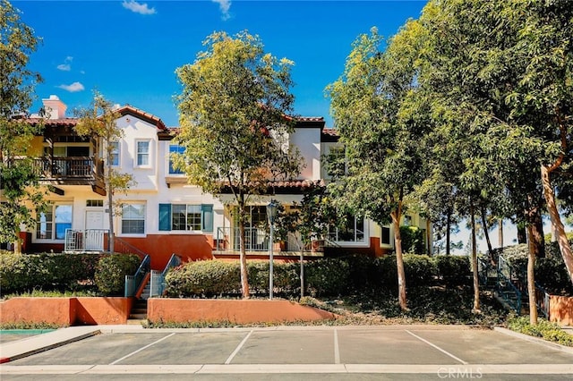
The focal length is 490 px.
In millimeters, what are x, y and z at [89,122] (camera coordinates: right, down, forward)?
(-8399, -2876, 20734)

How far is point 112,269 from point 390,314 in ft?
35.5

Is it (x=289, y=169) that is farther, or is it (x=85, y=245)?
(x=85, y=245)

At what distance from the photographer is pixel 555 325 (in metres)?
14.4

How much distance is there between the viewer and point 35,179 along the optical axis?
61.0ft

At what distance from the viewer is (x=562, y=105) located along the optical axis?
12680 millimetres

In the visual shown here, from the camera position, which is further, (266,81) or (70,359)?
(266,81)

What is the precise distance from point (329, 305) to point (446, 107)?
352 inches

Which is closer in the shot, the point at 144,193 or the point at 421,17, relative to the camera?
the point at 421,17

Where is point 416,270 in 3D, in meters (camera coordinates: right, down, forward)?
(5.75, 3.53, 21.50)

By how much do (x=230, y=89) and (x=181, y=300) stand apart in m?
7.93

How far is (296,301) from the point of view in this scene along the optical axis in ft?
60.6

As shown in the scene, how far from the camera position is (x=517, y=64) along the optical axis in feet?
40.1

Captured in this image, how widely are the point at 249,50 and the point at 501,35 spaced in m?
8.95

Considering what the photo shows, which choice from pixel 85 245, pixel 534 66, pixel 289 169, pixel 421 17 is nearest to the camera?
pixel 534 66

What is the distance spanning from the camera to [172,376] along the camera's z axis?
10078mm

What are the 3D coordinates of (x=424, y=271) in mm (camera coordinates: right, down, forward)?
(6138, 3595, 21625)

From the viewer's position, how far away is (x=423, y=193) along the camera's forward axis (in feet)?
52.0

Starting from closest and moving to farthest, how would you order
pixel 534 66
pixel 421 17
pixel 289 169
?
pixel 534 66 → pixel 421 17 → pixel 289 169

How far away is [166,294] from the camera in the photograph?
62.6 feet

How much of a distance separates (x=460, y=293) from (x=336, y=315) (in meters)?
5.90

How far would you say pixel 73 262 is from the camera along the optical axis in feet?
65.5

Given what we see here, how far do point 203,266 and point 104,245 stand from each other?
7.21m
